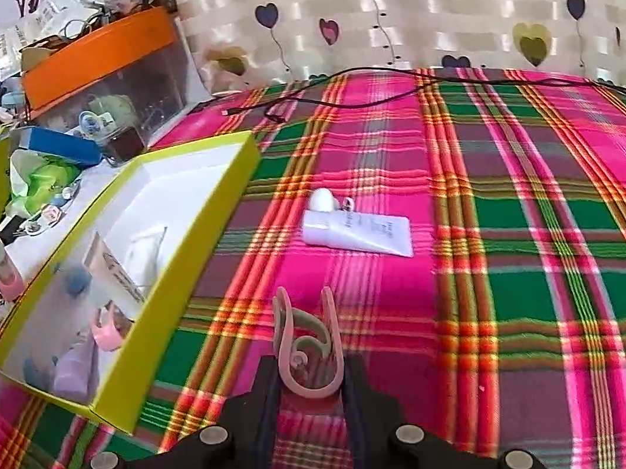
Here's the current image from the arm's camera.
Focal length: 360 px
where is the white tube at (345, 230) relative to the camera? answer as x, y, z in centimeters, using x forward, y left, z up.

(21.8, -2.1, 2.5)

